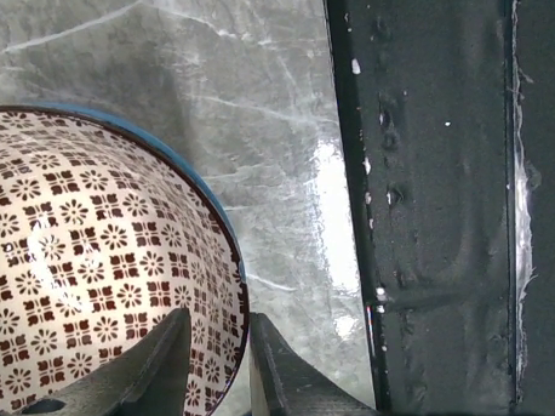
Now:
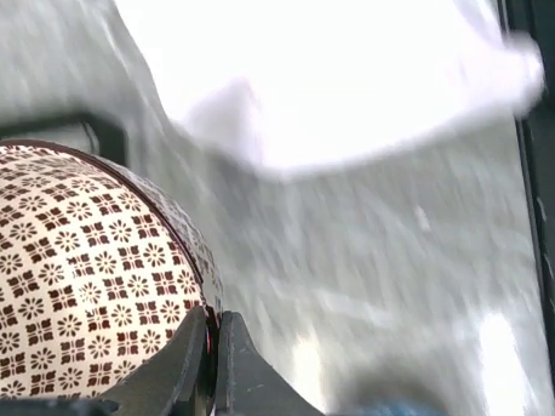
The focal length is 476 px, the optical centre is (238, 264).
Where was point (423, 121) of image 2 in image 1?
out of view
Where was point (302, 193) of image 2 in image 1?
out of view
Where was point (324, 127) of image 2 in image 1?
out of view
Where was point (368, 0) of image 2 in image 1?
out of view
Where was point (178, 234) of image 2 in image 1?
moved
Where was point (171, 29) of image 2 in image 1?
out of view
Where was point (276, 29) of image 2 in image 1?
out of view
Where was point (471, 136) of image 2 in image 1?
out of view
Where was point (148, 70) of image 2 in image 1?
out of view
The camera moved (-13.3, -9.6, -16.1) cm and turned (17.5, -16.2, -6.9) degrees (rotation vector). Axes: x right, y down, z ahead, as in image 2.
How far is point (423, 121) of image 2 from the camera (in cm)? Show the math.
In image 1: out of view, so can't triangulate
Depth ≈ 35.2 cm
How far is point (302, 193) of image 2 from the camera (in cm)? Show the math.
In image 1: out of view, so can't triangulate
Depth ≈ 38.9 cm
